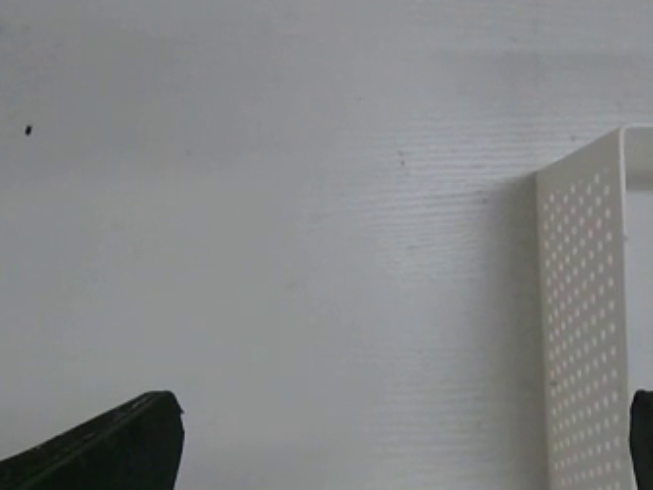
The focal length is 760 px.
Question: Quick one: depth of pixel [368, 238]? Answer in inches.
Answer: around 14.7in

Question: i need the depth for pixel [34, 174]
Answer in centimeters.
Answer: around 36.8cm

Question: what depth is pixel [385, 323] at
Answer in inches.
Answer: around 14.5in

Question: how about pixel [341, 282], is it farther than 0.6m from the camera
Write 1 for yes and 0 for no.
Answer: 0

